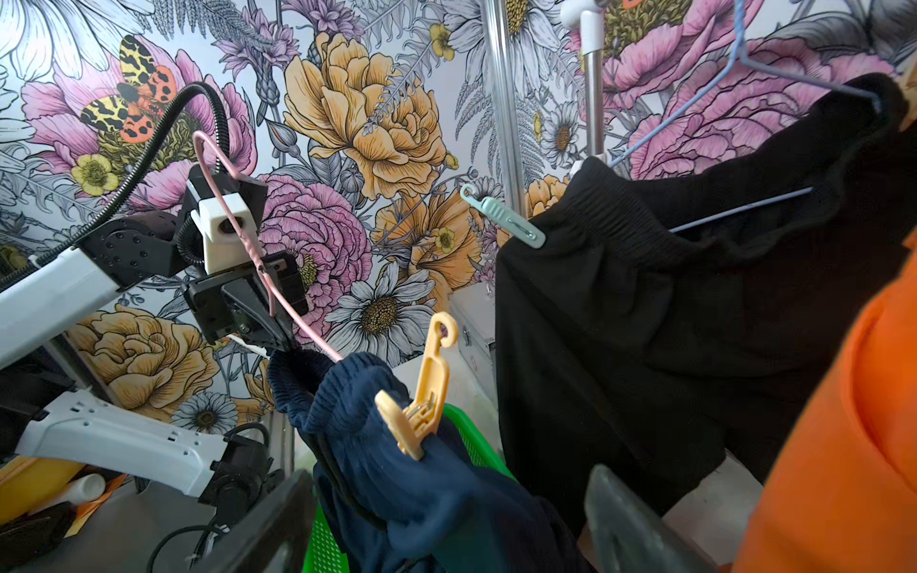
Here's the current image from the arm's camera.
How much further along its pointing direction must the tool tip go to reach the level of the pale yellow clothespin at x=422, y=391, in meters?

approx. 0.063 m

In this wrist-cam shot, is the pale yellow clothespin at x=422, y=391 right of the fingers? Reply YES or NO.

NO

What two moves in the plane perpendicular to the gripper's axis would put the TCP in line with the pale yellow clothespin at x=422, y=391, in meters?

left: 0.015 m; down: 0.023 m

